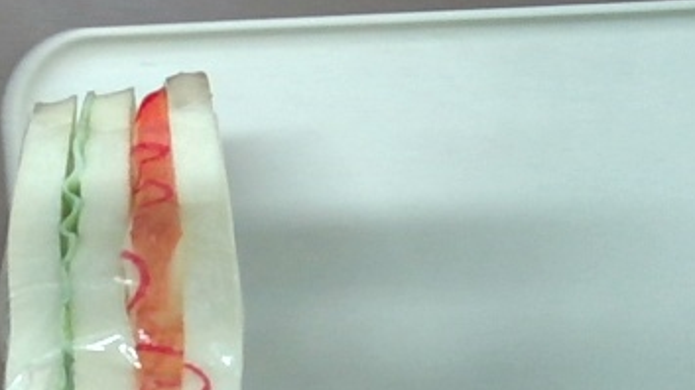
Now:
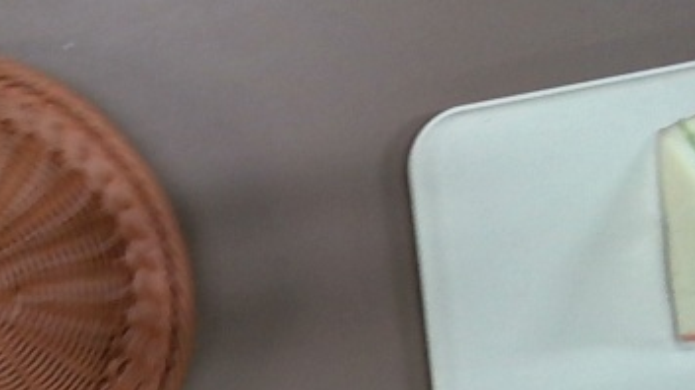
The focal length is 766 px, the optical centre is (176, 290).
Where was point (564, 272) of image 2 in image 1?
[257, 329]
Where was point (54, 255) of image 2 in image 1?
out of view
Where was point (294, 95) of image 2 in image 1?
out of view
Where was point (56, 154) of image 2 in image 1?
out of view
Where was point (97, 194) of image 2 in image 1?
out of view
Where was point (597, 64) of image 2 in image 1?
out of view
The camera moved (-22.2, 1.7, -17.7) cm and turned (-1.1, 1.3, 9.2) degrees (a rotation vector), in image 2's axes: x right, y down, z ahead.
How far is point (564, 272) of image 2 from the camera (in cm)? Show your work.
Same point in image 1: (257, 329)
Lens distortion: small
Corrected for the turn = (257, 329) rotated by (1.1, -1.3, -9.2) degrees = (243, 302)
Parallax in x = 243 - 564 = -321 px
Pixels from centre = 243 - 176 = 67 px
Depth = (focal length * move right - pixels from centre * move ahead) / parallax = (766 * (-22.2) - 67 * (-17.7)) / (-321) = (-17005.2 - (-1185.9)) / (-321) = -15819.3 / (-321) = 49.3 cm
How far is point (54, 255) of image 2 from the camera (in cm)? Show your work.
Same point in image 1: out of view, so can't triangulate
Estimated depth ≈ 47.0 cm
